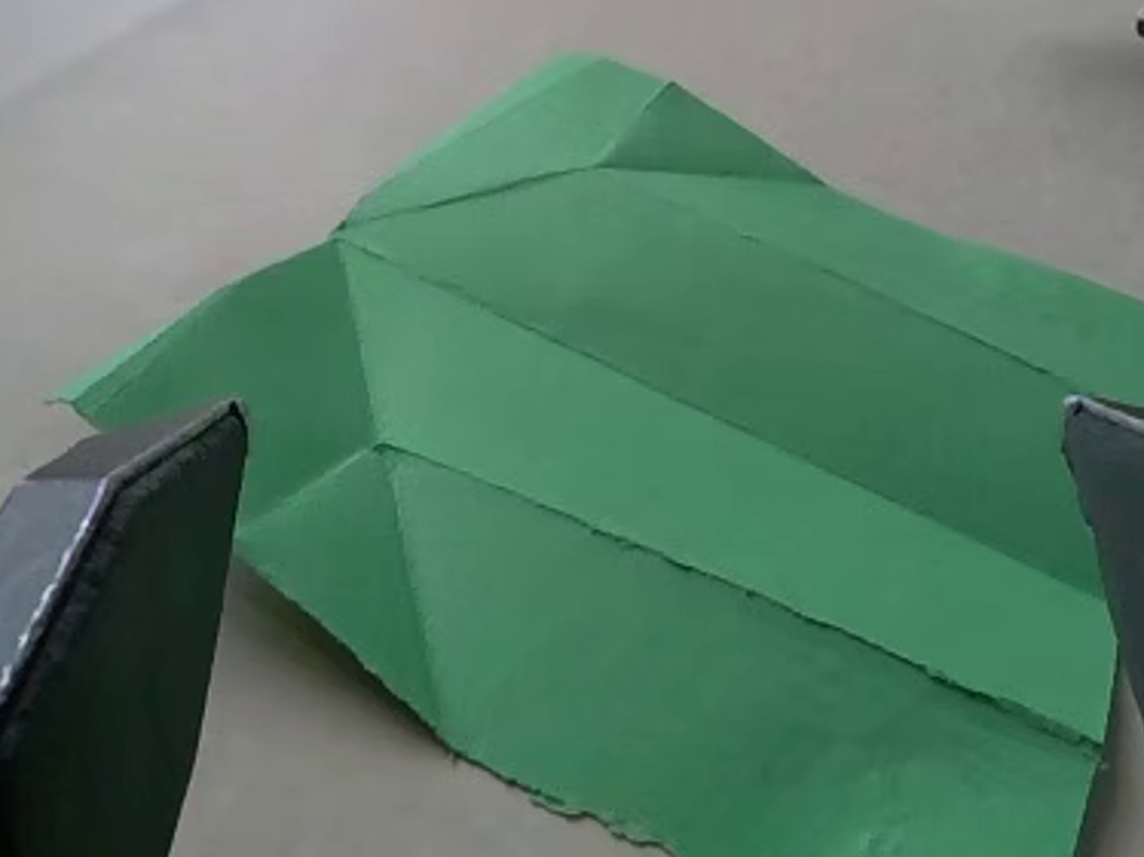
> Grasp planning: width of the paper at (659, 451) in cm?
approx. 15.4 centimeters
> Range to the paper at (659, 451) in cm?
approx. 19.6 centimeters
